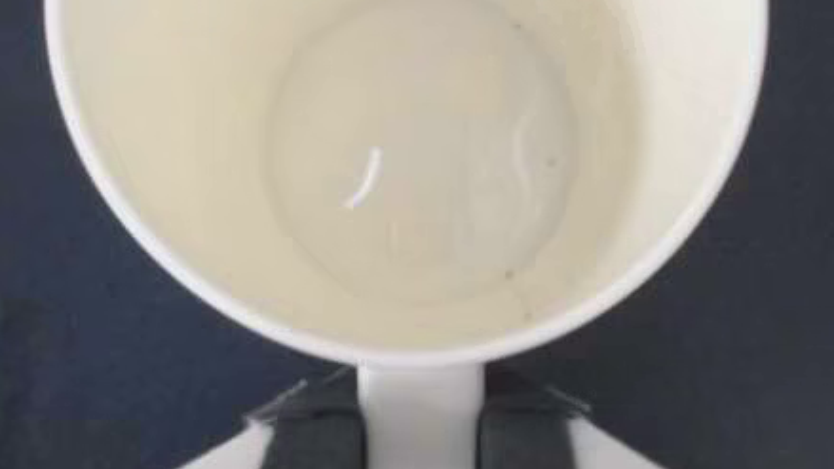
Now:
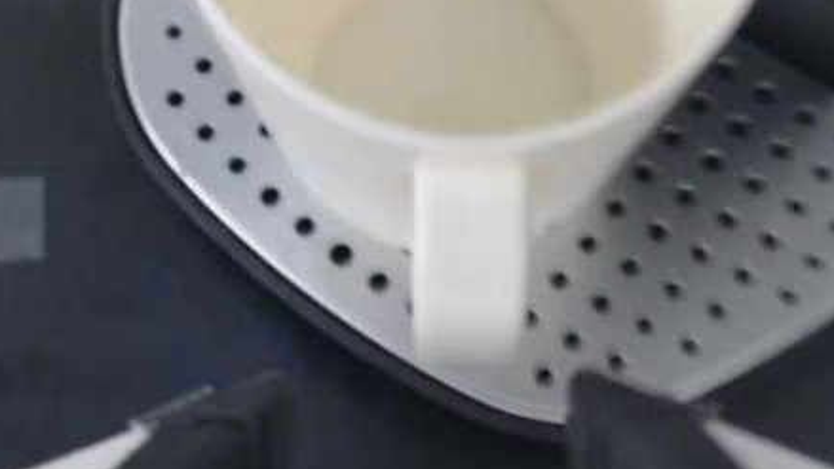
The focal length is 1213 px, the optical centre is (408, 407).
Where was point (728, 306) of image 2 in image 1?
out of view
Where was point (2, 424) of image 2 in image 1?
out of view
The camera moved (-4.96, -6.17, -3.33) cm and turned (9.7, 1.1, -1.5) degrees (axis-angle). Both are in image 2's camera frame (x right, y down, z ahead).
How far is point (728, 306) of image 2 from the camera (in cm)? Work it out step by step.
Match in image 1: out of view, so can't triangulate
Estimated depth ≈ 23.2 cm
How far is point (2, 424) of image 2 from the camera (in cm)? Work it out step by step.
Match in image 1: out of view, so can't triangulate
Estimated depth ≈ 26.0 cm
